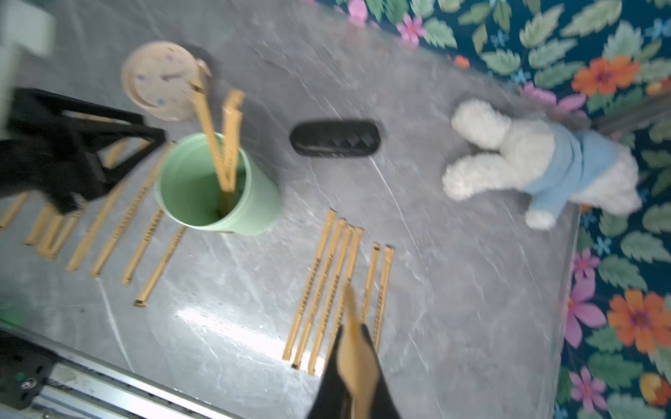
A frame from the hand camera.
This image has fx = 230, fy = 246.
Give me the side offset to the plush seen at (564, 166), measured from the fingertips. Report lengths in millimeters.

It comes to 333 mm to the right.

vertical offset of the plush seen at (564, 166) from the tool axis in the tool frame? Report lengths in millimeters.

The gripper should go 26 mm down.

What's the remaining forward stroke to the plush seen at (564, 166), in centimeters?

28.7 cm from the fingertips.

